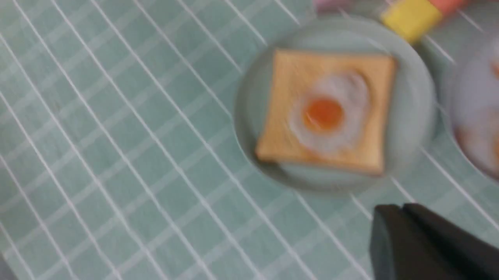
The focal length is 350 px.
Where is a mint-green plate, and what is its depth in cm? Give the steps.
Position in the image: (335, 34)
Edge pixels: (235, 101), (435, 106)
Size in the image = sqrt((435 - 235)^2 + (106 - 101)^2) = 200 px
True size: about 19.8 cm
Depth = focal length * true size / size in the image = 350 * 19.8 / 200 = 34.6 cm
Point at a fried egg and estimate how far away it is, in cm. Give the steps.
Position in the image: (330, 110)
Edge pixels: (301, 144), (366, 86)
Size in the image = sqrt((366 - 301)^2 + (144 - 86)^2) = 87 px
True size: about 7.9 cm
Depth = focal length * true size / size in the image = 350 * 7.9 / 87 = 31.8 cm
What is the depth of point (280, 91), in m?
0.357
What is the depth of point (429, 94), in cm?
33.8
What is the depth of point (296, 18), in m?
0.387
